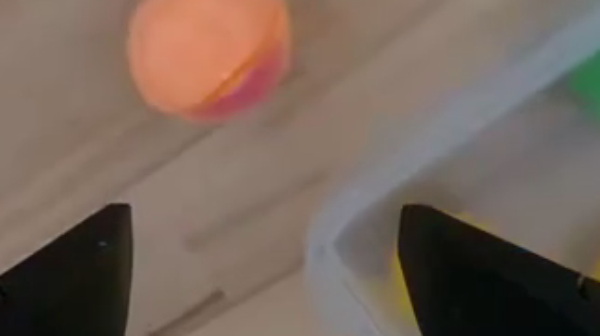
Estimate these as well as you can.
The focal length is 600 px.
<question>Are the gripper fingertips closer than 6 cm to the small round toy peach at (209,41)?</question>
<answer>No</answer>
